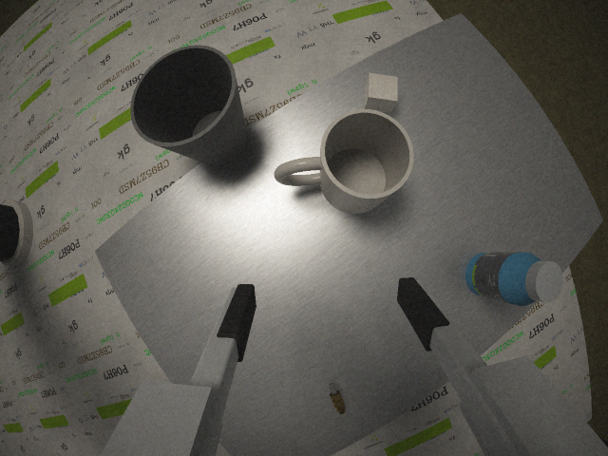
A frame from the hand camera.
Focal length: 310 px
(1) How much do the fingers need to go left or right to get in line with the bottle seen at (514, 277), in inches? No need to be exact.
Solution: 6 inches right
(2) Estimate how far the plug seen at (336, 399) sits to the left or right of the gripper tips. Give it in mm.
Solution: 22 millimeters right
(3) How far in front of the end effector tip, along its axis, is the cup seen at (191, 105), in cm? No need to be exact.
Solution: 17 centimeters
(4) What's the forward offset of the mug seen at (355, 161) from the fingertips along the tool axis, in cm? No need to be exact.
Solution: 17 centimeters
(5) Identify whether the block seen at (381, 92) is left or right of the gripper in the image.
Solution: Right
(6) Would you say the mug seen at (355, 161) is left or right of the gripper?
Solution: Right
